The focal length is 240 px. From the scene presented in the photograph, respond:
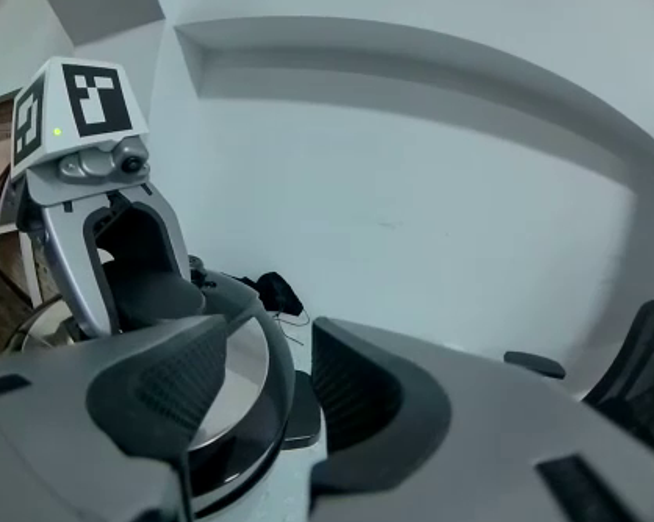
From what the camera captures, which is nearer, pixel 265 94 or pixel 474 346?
pixel 265 94

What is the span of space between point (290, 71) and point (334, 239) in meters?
0.47

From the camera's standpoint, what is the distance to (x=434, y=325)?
2.396ft

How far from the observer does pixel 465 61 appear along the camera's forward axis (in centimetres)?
42.3

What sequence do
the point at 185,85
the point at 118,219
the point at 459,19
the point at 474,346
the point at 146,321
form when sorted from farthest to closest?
the point at 474,346 → the point at 185,85 → the point at 459,19 → the point at 118,219 → the point at 146,321

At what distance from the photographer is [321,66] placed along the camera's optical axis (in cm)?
47.7

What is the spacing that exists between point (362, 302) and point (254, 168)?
48.3 cm

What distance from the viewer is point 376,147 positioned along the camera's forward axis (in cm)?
55.6

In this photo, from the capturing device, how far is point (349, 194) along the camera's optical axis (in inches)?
23.52

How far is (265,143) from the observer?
1.802ft

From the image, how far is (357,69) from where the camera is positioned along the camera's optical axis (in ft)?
1.58

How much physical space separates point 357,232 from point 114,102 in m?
0.58

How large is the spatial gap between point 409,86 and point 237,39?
46.3 cm

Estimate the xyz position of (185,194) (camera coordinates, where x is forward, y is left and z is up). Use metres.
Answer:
(0.580, 0.404, 0.180)

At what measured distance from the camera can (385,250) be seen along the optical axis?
648 mm

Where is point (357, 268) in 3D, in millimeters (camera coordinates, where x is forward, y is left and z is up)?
(665, -83, -20)

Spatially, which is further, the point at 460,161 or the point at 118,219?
the point at 460,161

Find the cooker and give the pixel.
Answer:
(230, 463)
